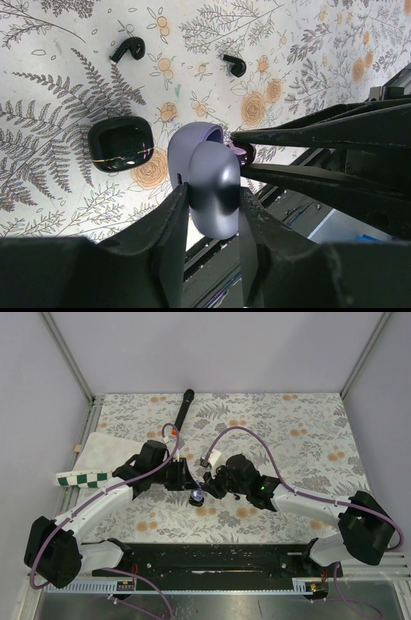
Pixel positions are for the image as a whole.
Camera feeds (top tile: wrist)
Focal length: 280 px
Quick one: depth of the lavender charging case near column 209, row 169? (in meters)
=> That's 0.133 m.
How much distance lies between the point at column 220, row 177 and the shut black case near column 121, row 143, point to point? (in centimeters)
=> Roughly 12.3 cm in a straight line.
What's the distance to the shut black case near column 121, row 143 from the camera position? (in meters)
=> It's about 0.227 m away.
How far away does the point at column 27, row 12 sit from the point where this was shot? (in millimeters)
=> Looks like 194 mm.
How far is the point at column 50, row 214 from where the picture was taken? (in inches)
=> About 8.9 in from the camera.
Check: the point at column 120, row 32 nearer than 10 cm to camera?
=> nope
